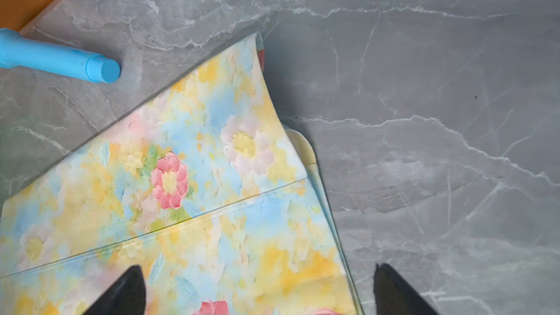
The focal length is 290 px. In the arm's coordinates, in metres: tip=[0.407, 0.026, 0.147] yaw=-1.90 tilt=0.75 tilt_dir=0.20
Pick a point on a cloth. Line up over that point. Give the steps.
Cloth: pixel (190, 194)
Going straight down, the gripper lands at: (330, 217)
Offset right in the picture ≈ -0.128 m
Offset up in the picture ≈ 0.012 m
Picture right, in the arm's axes = (cos(yaw), sin(yaw)) = (cos(-1.90), sin(-1.90)) = (-0.323, -0.946)
Picture up, in the arm's axes = (-sin(yaw), cos(yaw)) = (0.946, -0.323)
Move = offset right × picture right + offset up × picture up = -0.128 × (-0.323, -0.946) + 0.012 × (0.946, -0.323) = (0.053, 0.117) m
Target = tip + move = (0.407, 0.026) + (0.053, 0.117) = (0.460, 0.143) m
Distance to move = √(0.053² + 0.117²) = 0.128 m
Already lined up (within 0.02 m)? 0.128 ≥ 0.02, so no
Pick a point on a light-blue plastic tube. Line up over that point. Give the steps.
Light-blue plastic tube: pixel (4, 48)
Going straight down, the gripper lands at: (330, 217)
Offset right in the picture ≈ -0.389 m
Offset up in the picture ≈ 0.175 m
Picture right, in the arm's axes = (cos(yaw), sin(yaw)) = (cos(-1.90), sin(-1.90)) = (-0.323, -0.946)
Picture up, in the arm's axes = (-sin(yaw), cos(yaw)) = (0.946, -0.323)
Move = offset right × picture right + offset up × picture up = -0.389 × (-0.323, -0.946) + 0.175 × (0.946, -0.323) = (0.291, 0.311) m
Target = tip + move = (0.407, 0.026) + (0.291, 0.311) = (0.698, 0.337) m
Distance to move = √(0.291² + 0.311²) = 0.426 m
Already lined up (within 0.02 m)? 0.426 ≥ 0.02, so no
